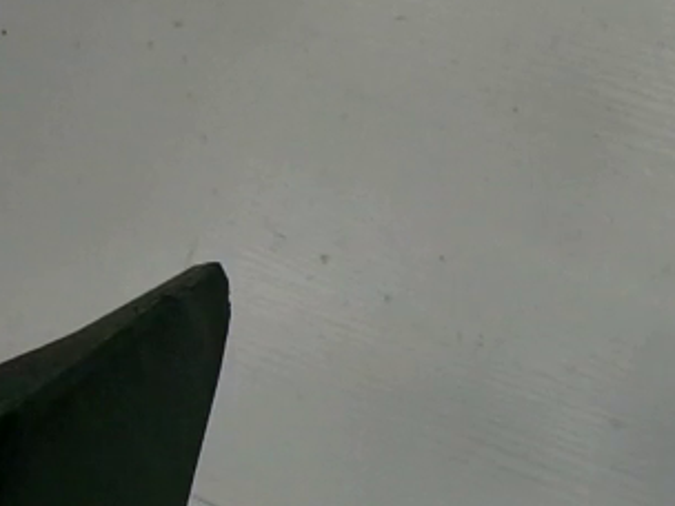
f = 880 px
**Question:** Point x=560, y=58 is less than 20 centimeters from camera, true? (yes/no)
**Answer:** No

**Question:** Tell me if point x=216, y=171 is beyond 30 centimeters from the camera. (yes/no)
**Answer:** Yes

**Question:** Compute the depth of point x=649, y=504 in camera coordinates. Round it.
**Answer:** 33 centimeters

**Question:** dist point x=216, y=171 to point x=287, y=489? Round it.
**Answer:** 14 centimeters

**Question:** From where this photo was taken, how far away is point x=345, y=411? Round it.
**Answer:** 37 centimeters

**Question:** Along the viewing direction, how far away is point x=403, y=92? Round it.
**Answer:** 35 centimeters

**Question:** How far off is point x=300, y=453 from whoever took this picture? Round it.
**Answer:** 38 centimeters

